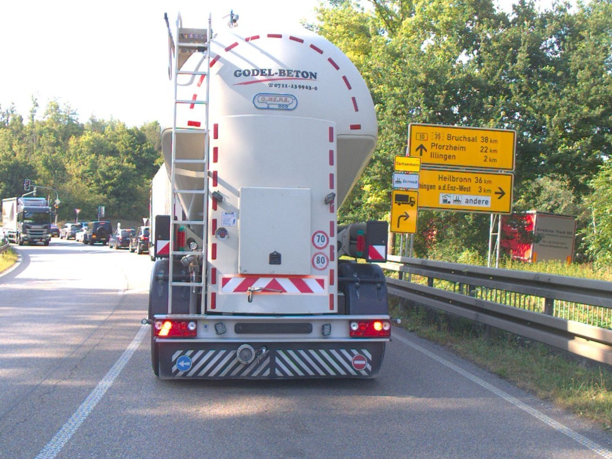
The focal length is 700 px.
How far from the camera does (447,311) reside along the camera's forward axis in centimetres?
1171

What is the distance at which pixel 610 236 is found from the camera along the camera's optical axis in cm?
1597

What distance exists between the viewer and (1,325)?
1160 centimetres

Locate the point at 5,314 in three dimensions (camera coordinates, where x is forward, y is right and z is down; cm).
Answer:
(1309, -568, 154)

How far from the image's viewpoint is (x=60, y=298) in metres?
16.4

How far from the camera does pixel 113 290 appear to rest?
19.1 meters

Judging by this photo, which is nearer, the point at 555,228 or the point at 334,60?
the point at 334,60

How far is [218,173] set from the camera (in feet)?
23.7

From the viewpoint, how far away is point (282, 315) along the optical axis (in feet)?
29.2

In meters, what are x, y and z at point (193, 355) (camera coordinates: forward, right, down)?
(7.00, -1.12, 1.20)

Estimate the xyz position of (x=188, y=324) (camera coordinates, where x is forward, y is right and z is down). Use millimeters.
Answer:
(7026, -1185, 916)

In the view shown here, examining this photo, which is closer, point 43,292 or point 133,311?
point 133,311

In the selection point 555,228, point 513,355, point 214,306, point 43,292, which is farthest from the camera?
point 555,228

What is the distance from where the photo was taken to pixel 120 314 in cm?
1329

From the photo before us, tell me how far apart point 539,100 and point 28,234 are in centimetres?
4546

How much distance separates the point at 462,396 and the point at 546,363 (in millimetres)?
1611

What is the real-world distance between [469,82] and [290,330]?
1901 cm

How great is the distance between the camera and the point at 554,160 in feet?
77.0

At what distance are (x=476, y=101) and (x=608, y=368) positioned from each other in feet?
55.6

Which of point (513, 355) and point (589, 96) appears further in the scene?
point (589, 96)

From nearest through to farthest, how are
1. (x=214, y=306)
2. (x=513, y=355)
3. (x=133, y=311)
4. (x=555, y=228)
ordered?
(x=214, y=306)
(x=513, y=355)
(x=133, y=311)
(x=555, y=228)

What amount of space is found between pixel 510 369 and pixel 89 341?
5.72 m

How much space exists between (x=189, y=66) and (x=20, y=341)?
477 cm
